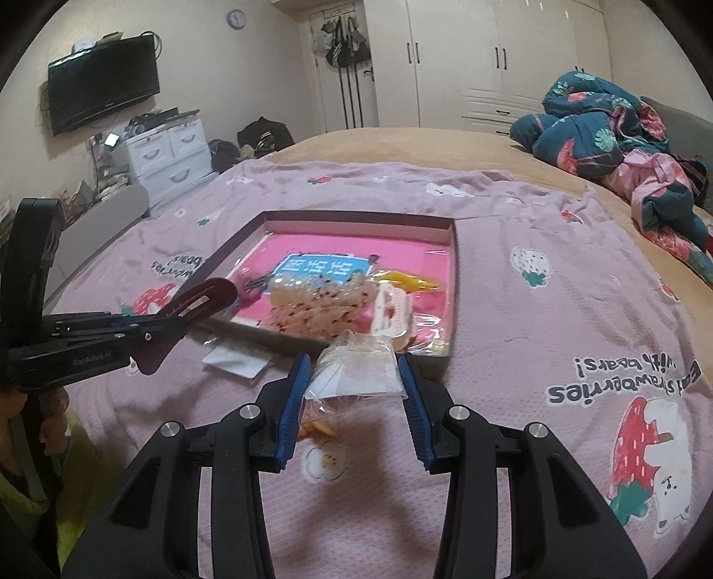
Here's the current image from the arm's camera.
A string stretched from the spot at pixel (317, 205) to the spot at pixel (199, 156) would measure 1.40 m.
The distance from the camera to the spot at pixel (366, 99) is 2.59 m.
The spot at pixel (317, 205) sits 0.48 m from the camera.
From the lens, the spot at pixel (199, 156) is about 1.33 m away.
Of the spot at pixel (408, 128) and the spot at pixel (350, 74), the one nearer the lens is the spot at pixel (408, 128).
